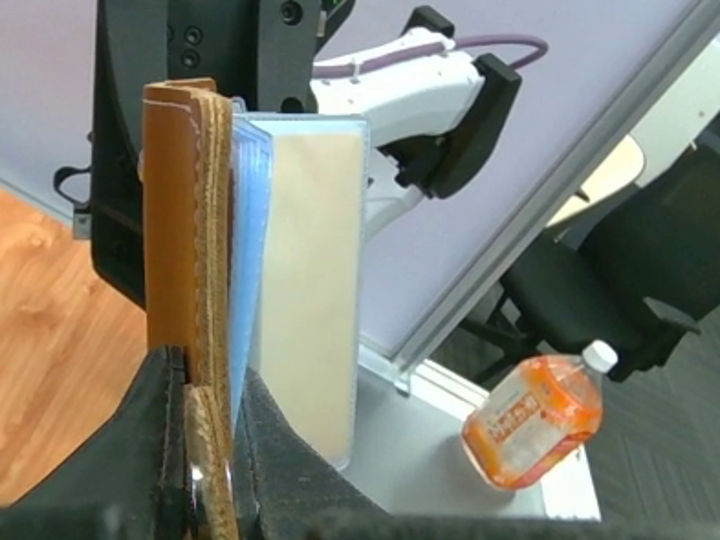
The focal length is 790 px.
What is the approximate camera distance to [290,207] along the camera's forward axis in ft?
0.648

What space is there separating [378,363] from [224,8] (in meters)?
0.789

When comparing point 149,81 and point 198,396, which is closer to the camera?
point 198,396

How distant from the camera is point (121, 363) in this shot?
765 millimetres

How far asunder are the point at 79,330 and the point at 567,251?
7.554 feet

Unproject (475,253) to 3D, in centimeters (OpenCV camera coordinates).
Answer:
(12.8, -1.9, 95.7)

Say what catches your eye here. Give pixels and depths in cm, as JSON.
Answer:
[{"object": "tan credit card", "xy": [306, 280], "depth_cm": 20.1}]

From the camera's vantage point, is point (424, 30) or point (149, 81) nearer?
point (149, 81)

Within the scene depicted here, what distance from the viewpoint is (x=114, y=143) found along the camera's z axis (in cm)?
25.4

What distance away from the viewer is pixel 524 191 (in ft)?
3.000

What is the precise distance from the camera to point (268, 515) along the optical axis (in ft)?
0.243

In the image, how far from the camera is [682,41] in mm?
813

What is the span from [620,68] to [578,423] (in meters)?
0.370

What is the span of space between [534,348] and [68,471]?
267.8 cm

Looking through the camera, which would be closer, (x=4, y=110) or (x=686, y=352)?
(x=4, y=110)

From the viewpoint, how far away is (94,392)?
2.353 ft

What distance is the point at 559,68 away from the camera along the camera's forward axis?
0.844m

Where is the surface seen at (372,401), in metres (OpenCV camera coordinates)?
(0.011, 0.157, 0.963)
